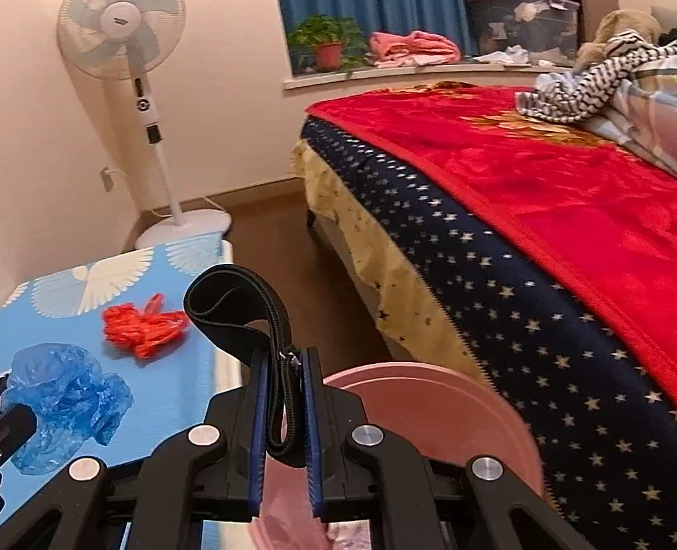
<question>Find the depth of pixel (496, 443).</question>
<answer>0.33 m.</answer>
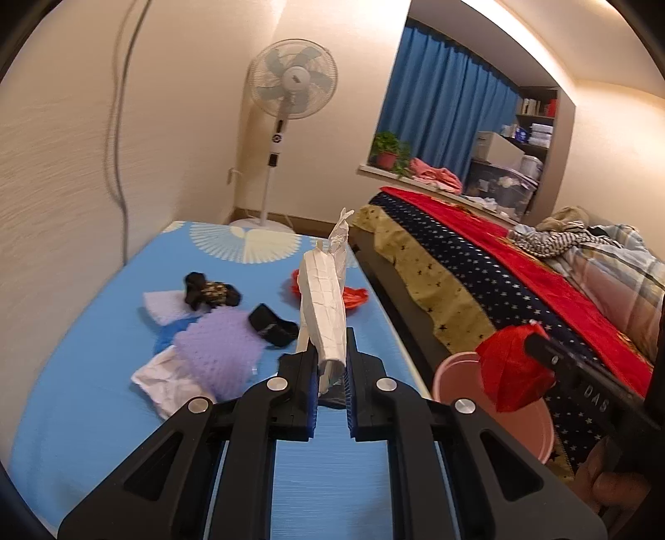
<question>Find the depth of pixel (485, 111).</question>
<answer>1.99 m.</answer>
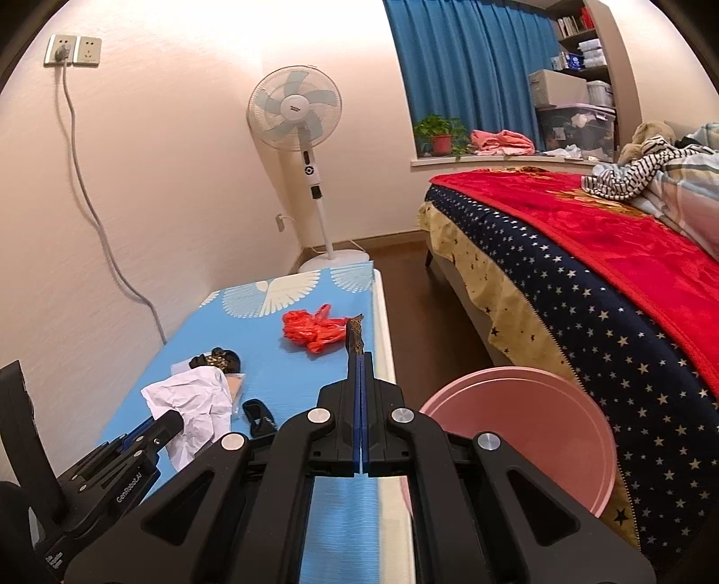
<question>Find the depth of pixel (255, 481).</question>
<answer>0.06 m.</answer>
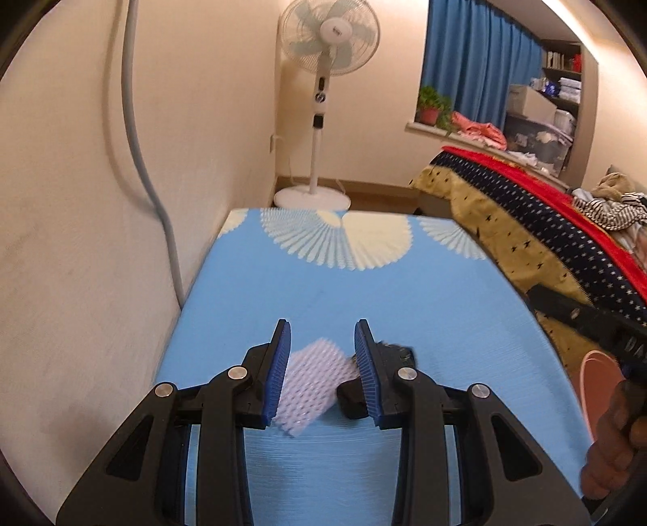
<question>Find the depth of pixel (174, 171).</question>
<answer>0.20 m.</answer>
